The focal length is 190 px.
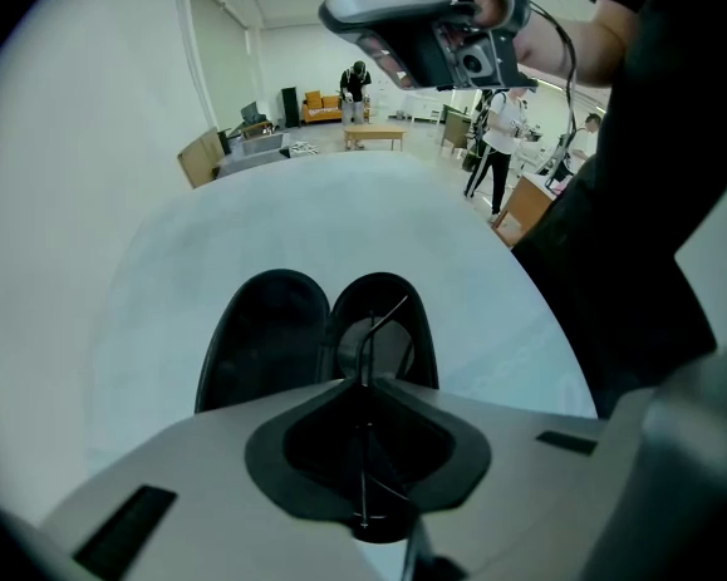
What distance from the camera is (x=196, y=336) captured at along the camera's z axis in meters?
0.140

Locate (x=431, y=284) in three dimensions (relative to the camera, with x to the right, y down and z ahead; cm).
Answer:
(6.4, -0.6, 17.4)

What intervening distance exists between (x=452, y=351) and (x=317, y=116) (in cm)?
523.6

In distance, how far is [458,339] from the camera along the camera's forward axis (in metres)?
0.147

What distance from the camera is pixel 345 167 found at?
0.296 metres

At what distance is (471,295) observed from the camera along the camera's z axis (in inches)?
6.61

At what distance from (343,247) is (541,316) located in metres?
0.226

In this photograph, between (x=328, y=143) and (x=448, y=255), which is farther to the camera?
(x=328, y=143)

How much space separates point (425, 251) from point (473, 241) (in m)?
0.071

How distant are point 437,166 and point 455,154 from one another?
0.822m

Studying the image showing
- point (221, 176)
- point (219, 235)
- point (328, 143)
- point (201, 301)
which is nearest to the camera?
point (201, 301)

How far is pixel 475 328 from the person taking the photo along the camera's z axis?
0.151m

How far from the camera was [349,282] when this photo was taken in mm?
173

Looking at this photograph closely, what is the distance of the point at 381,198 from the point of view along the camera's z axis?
0.244 metres

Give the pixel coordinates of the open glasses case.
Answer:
[263, 344]

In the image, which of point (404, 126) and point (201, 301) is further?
point (404, 126)

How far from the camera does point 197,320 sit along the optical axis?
0.485 ft

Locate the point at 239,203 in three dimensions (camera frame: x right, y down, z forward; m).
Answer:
(-0.187, -0.130, 0.241)
